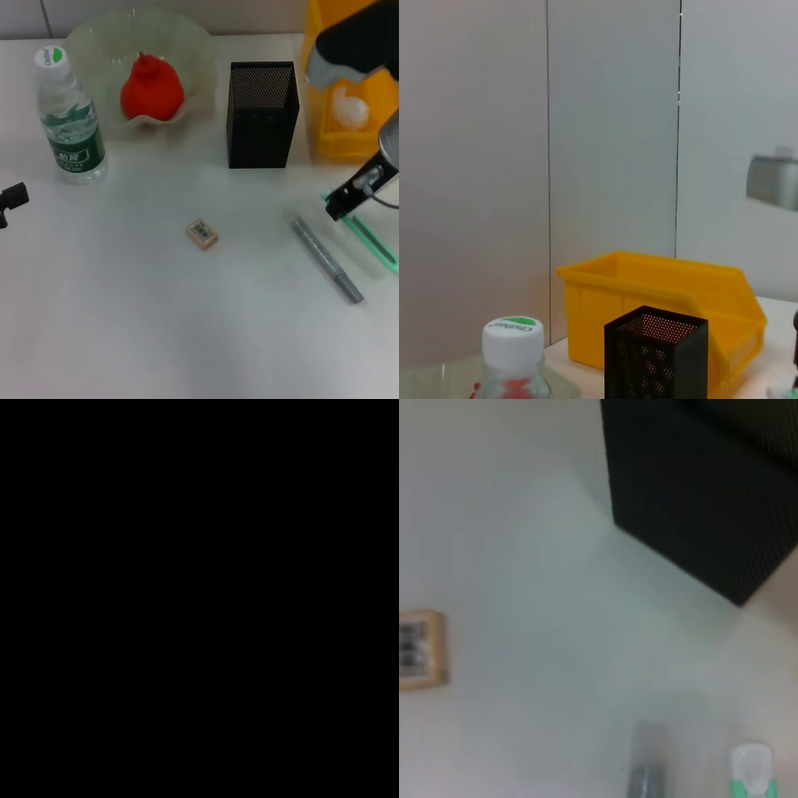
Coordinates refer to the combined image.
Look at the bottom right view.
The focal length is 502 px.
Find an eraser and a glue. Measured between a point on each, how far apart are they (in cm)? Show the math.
Eraser: at (415, 647), depth ≈ 21.1 cm
Glue: at (646, 783), depth ≈ 20.7 cm
Difference in the image plane ≈ 11.1 cm
Depth difference = 21.1 − 20.7 = 0.4 cm
Total distance = √(difference in the image plane² + depth difference²) = √(11.1² + 0.4²) = 11.1 cm
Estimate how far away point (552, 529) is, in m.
0.235
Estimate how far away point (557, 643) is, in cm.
22.3
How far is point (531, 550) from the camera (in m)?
0.233
